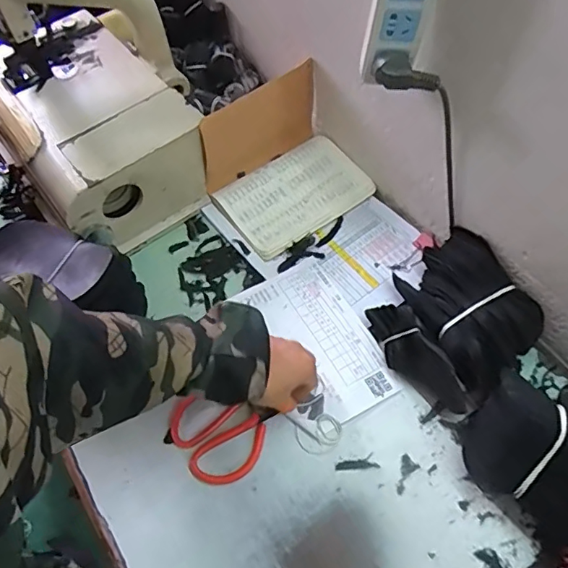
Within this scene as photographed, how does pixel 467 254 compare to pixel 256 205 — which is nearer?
pixel 467 254

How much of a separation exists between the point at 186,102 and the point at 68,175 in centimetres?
18.2

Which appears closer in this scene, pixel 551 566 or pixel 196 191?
pixel 551 566

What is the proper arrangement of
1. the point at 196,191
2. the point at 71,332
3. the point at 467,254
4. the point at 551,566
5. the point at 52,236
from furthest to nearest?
1. the point at 196,191
2. the point at 467,254
3. the point at 52,236
4. the point at 551,566
5. the point at 71,332

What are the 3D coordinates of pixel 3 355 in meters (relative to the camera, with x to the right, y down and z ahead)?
(-0.175, 0.045, 0.298)

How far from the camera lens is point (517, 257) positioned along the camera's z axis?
604 mm

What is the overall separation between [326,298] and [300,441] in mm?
185

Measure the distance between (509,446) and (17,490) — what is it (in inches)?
16.72

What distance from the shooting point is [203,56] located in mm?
842

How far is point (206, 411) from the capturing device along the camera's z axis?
23.25 inches

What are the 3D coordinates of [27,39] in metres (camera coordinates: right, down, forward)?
(-0.343, -0.325, 0.645)

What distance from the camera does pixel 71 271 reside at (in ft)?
1.854

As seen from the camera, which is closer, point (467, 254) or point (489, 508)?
point (489, 508)

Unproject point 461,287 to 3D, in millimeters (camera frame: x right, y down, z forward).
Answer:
(206, 4, 624)

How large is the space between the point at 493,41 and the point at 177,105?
377mm

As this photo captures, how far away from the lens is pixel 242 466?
0.564 m

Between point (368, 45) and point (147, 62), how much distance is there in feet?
1.091

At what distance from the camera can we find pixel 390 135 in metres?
0.678

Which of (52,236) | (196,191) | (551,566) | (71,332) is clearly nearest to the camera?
(71,332)

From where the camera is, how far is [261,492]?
557mm

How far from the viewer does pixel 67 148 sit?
62.0cm

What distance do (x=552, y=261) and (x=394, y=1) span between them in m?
0.314

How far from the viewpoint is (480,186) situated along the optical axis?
0.588 m
